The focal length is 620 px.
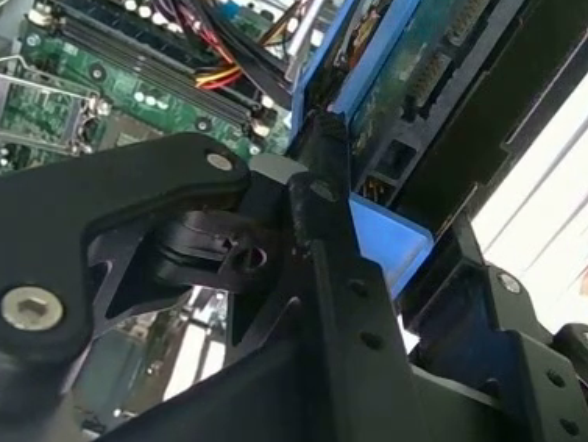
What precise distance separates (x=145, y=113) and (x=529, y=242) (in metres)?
0.302

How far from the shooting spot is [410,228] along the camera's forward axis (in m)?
0.123

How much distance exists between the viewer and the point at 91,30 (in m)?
0.388

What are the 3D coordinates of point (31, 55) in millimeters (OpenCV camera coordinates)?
(-168, -107, 409)

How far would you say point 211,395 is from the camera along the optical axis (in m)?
0.072

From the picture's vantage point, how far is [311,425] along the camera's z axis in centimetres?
7.1

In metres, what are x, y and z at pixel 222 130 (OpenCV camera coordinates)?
(-0.048, -0.062, 0.426)

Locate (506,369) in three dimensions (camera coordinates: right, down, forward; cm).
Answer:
(3.3, 2.3, 9.4)

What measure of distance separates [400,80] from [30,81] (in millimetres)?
336

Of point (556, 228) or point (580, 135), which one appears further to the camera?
point (556, 228)

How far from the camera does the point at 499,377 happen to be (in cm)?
9.5

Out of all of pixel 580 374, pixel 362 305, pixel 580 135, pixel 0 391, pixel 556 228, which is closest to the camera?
pixel 0 391

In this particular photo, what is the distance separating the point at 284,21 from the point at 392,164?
23.3 cm

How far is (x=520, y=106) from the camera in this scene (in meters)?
0.115

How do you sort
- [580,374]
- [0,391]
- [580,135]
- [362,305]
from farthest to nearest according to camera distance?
1. [580,135]
2. [580,374]
3. [362,305]
4. [0,391]

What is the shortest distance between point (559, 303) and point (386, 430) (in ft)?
1.592

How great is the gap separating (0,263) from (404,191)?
81 millimetres

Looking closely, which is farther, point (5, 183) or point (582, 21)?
point (582, 21)

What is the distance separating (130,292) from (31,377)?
0.039 m

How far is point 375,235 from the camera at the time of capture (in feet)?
0.403

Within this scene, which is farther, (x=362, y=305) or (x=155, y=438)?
(x=362, y=305)

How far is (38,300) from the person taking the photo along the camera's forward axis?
2.70 inches

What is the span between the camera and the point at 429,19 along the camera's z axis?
0.120 metres
